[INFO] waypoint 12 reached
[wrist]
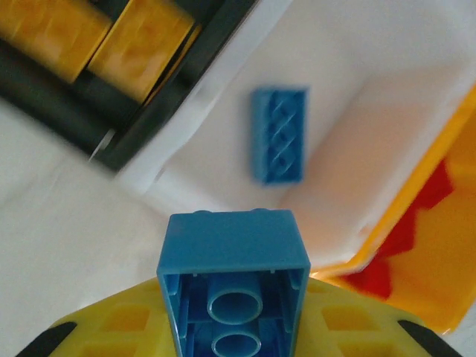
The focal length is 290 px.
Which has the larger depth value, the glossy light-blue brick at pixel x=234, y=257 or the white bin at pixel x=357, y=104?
The white bin.
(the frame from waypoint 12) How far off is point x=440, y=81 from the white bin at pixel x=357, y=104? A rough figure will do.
~0.06 m.
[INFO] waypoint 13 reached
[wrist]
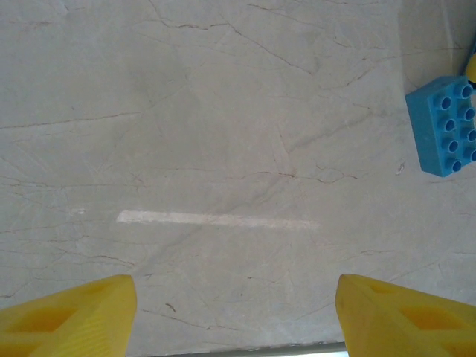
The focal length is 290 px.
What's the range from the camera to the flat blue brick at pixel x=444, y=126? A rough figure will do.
~0.19 m.
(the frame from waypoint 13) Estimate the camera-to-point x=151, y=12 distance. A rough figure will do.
~0.15 m.
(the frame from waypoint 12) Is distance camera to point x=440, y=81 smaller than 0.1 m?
No.
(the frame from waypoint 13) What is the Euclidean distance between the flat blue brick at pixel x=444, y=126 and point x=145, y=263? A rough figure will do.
~0.22 m.
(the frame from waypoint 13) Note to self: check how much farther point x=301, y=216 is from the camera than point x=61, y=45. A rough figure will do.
~0.06 m.
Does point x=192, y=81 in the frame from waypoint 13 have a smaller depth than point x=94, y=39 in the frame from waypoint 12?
No.
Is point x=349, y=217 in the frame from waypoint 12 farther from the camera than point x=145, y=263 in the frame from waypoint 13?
No.
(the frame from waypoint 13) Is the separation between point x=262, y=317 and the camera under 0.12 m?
No.
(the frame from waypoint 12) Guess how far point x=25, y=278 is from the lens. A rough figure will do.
~0.18 m.
